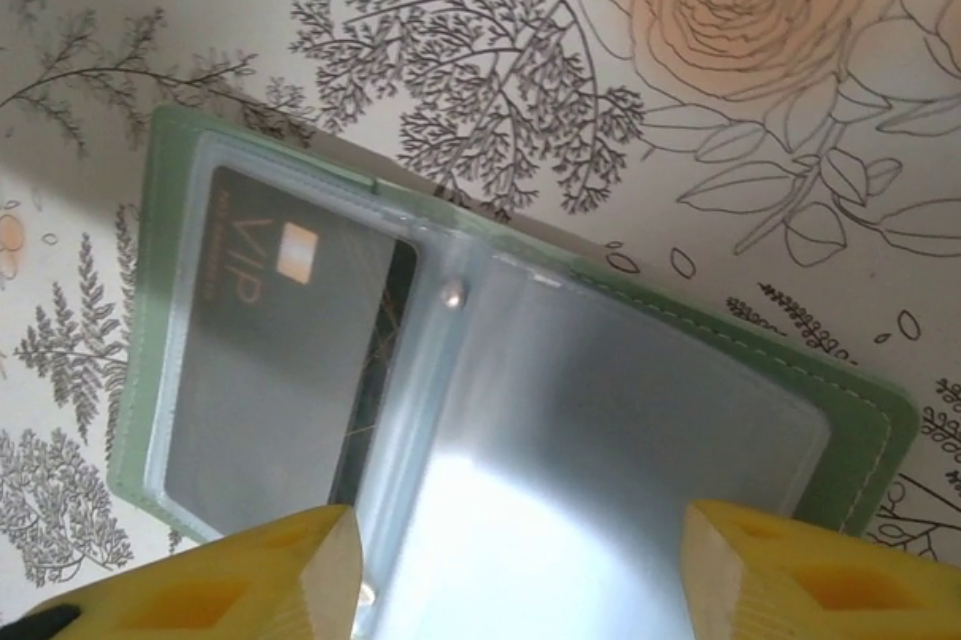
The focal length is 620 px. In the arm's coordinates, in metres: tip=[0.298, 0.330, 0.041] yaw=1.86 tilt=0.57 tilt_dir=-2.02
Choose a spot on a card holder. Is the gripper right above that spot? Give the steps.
Card holder: at (192, 200)
Spot straight below the gripper: (573, 478)
Gap right in the image ≈ -0.089 m
Gap up in the image ≈ 0.056 m
Image right, in the arm's axes = (cos(yaw), sin(yaw)) = (cos(1.86), sin(1.86)) = (-0.285, 0.958)
Image up, in the arm's axes = (-sin(yaw), cos(yaw)) = (-0.958, -0.285)
Move = gap right * image right + gap up * image up = -0.089 * (-0.285, 0.958) + 0.056 * (-0.958, -0.285) = (-0.028, -0.101) m
New position = tip + move = (0.298, 0.330) + (-0.028, -0.101) = (0.270, 0.229) m
Length of the move = sqrt((-0.028)^2 + (-0.101)^2) = 0.105 m
Lined up (within 0.02 m)? 0.105 >= 0.02, so no
